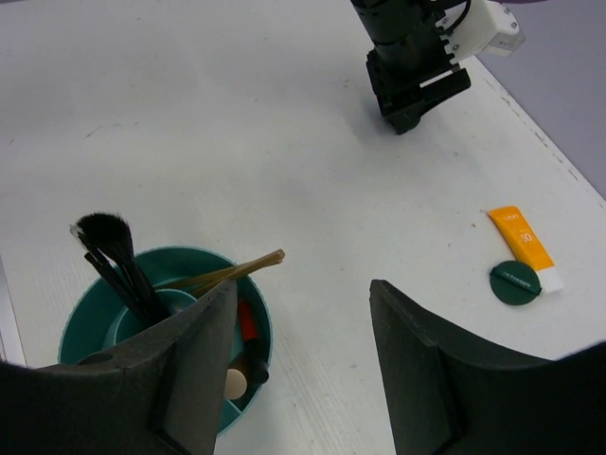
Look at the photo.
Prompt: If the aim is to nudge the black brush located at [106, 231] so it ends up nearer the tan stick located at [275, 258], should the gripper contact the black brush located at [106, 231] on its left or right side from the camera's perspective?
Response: left

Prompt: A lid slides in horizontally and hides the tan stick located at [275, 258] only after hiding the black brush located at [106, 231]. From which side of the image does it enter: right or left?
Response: left

